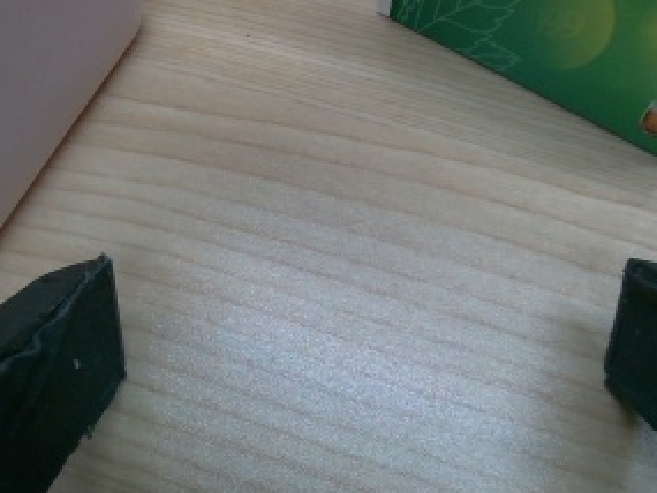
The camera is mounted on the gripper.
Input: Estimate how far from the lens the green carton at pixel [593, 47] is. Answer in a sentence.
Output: The green carton at pixel [593, 47] appears at a camera distance of 11.0 centimeters.
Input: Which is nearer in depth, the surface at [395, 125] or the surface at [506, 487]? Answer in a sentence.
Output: Between the surface at [395, 125] and the surface at [506, 487], the lens is nearest to the surface at [506, 487].
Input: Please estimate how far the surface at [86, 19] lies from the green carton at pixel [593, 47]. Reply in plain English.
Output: Straight-line distance, the surface at [86, 19] to the green carton at pixel [593, 47]: 11.2 centimeters.
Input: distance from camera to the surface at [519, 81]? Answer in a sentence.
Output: From the lens, the surface at [519, 81] is about 12.8 centimeters away.
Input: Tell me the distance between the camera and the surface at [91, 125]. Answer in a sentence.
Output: In this image, the depth of the surface at [91, 125] is roughly 12.2 centimeters.
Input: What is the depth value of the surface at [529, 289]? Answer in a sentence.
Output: From where the picture was taken, the surface at [529, 289] is about 10.5 centimeters away.
